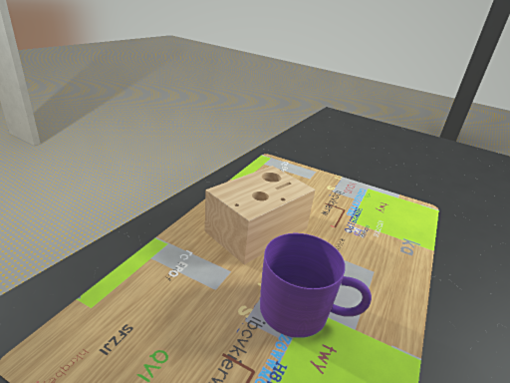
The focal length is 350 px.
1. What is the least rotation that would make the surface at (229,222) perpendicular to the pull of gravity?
90°.
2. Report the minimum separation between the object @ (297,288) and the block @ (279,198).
4.8 centimetres.
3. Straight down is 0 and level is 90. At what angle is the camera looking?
59°.
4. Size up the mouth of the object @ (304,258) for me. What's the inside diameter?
8.6 centimetres.
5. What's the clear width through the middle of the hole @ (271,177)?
3.1 centimetres.
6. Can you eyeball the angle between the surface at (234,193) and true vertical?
90°.
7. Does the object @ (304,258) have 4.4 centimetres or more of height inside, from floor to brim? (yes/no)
Yes.
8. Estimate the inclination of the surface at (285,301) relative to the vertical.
2°.
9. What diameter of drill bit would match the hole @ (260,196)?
2.4 centimetres.
